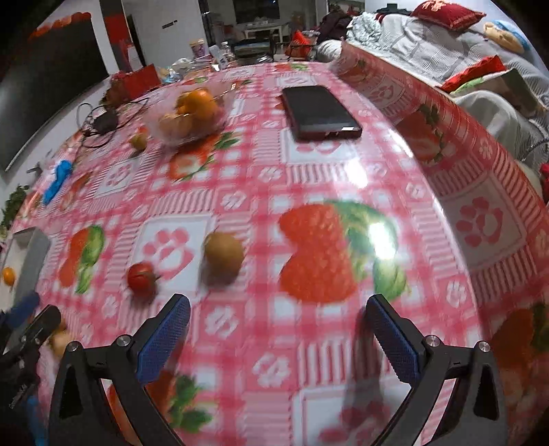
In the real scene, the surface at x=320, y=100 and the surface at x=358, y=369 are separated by 29.8 cm, point to point.
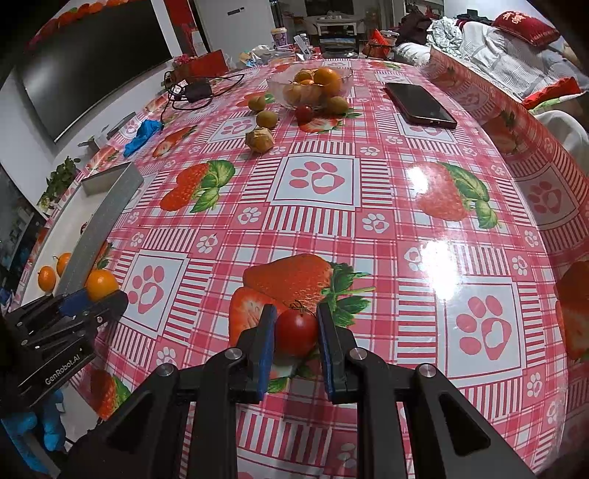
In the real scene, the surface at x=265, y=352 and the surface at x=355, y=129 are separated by 24.5 cm, point to point.
